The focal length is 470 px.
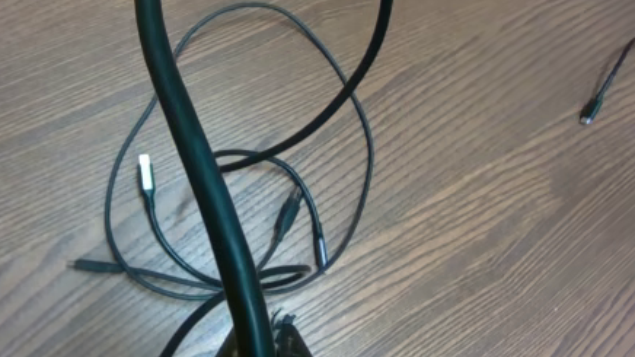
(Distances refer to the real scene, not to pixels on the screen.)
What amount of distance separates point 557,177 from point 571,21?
20.9 centimetres

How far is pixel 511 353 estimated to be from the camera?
42.1cm

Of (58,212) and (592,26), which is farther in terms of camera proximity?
(592,26)

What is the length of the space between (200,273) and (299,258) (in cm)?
8.1

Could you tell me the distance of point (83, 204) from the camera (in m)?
0.351

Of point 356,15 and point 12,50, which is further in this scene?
point 356,15

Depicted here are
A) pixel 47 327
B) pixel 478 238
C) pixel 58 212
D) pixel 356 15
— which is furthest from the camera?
pixel 356 15

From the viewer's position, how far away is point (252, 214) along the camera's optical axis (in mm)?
389

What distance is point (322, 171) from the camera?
0.422m

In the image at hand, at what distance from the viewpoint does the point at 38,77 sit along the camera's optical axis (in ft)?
1.216

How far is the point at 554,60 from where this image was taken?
1.805 ft

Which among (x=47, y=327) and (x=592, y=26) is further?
(x=592, y=26)

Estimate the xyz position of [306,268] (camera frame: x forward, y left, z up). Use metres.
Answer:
(0.389, 0.010, -0.074)

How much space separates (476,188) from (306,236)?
17.8 centimetres

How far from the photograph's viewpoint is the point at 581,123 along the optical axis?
0.532 m

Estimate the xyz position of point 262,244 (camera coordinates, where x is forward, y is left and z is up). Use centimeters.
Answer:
(38.4, 4.5, -5.3)

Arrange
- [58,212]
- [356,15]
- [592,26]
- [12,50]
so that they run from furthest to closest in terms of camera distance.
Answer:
1. [592,26]
2. [356,15]
3. [12,50]
4. [58,212]

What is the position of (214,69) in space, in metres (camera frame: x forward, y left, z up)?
(0.422, 0.094, 0.099)

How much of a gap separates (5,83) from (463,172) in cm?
41.3

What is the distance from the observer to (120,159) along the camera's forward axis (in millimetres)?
369

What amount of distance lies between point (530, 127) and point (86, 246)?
17.28 inches

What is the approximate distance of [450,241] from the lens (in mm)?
438

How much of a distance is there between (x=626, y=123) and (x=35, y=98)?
0.599m
